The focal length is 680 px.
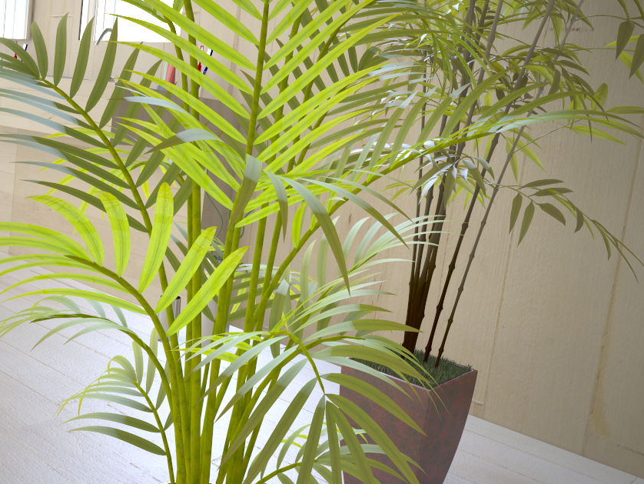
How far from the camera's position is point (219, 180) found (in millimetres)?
2325

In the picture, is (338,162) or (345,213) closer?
(338,162)

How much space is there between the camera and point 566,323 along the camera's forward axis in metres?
1.73

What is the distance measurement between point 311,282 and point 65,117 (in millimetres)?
379

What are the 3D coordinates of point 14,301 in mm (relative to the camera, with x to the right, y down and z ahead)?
(-1073, 206, 2346)

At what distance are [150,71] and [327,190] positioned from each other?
0.33 metres

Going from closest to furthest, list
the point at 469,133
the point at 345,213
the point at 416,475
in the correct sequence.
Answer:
1. the point at 469,133
2. the point at 416,475
3. the point at 345,213

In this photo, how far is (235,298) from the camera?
91 cm

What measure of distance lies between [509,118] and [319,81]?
29 centimetres

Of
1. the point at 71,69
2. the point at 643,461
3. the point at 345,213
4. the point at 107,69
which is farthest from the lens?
the point at 71,69

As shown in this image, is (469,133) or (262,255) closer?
(469,133)

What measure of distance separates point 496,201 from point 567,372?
47 cm

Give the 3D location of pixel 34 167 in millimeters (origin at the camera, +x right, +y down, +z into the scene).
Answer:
(-1237, -321, 2886)

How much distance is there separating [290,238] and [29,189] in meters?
1.37

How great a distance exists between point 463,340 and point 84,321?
1334mm

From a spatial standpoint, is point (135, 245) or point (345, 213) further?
point (135, 245)

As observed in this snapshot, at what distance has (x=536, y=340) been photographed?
177cm

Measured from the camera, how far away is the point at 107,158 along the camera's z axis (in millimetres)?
2583

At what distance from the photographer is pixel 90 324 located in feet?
7.25

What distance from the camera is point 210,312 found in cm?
89

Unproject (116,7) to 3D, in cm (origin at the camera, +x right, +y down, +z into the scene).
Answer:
(-84, -96, 274)

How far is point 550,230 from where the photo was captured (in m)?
1.74

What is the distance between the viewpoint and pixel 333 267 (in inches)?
84.3
